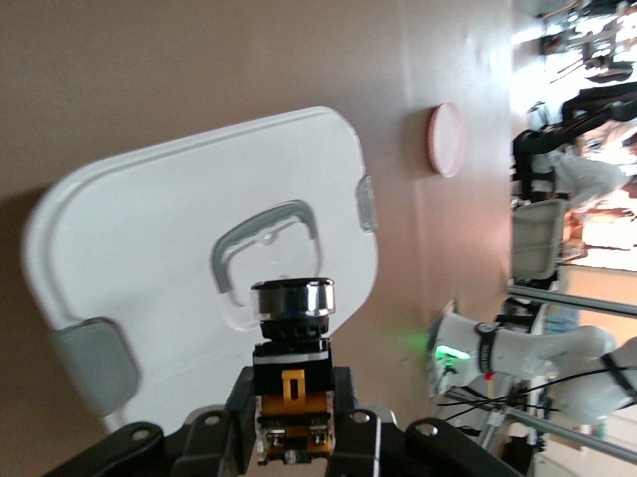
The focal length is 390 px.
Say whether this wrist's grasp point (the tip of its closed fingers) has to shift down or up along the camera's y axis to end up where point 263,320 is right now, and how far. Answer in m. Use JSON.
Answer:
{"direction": "up", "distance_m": 0.033}

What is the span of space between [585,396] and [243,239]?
0.843 metres

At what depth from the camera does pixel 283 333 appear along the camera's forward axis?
0.465 ft

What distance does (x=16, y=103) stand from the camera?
32.4cm

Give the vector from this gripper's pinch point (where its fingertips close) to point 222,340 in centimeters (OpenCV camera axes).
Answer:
(-7.3, 2.0, 15.8)

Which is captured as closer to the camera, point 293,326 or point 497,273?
point 293,326

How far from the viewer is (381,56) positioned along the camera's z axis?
0.675 metres

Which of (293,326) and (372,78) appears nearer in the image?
(293,326)

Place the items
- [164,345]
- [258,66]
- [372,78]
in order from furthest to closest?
[372,78]
[258,66]
[164,345]

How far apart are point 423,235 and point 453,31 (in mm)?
476

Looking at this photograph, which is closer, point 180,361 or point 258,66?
point 180,361

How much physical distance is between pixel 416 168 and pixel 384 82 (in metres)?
0.202

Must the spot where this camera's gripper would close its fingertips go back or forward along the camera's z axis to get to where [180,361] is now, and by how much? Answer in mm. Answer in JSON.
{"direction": "forward", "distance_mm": 129}

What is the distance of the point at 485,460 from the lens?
95 millimetres

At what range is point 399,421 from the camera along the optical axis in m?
0.932

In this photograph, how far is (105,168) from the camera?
0.246 meters

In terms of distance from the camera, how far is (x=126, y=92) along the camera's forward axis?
15.41 inches

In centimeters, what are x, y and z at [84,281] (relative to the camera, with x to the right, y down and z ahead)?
(-14.7, 2.4, 23.7)

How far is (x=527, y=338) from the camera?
913mm

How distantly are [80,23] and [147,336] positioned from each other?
0.986ft

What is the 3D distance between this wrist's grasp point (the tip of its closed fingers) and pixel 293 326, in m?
0.039

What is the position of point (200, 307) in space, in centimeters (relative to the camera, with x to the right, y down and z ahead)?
(-9.5, 5.1, 30.3)

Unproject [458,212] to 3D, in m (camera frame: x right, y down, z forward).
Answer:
(0.359, -0.081, 1.012)

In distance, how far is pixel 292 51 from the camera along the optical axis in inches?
20.91

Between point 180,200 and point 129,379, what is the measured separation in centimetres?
13.0

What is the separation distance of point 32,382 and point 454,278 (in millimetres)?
915

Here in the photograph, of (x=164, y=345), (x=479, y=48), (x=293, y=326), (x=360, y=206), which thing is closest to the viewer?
(x=293, y=326)
